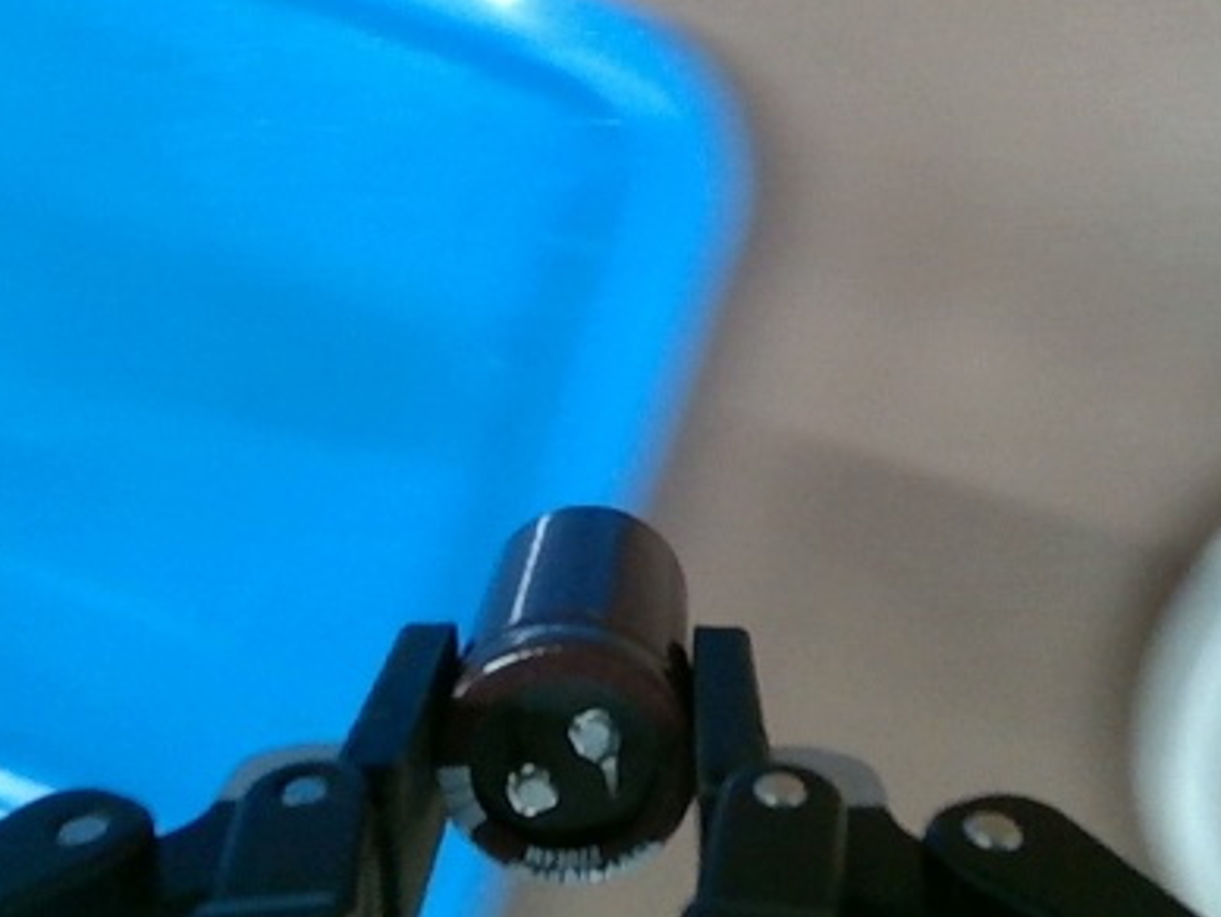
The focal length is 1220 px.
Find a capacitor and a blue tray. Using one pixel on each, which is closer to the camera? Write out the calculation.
Capacitor: at (569, 683), depth ≈ 13.6 cm
Blue tray: at (10, 299), depth ≈ 27.8 cm
Depths: 13.6 < 27.8
Answer: capacitor
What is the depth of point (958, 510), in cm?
26.9
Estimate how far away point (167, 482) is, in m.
0.28
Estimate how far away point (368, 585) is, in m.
0.28
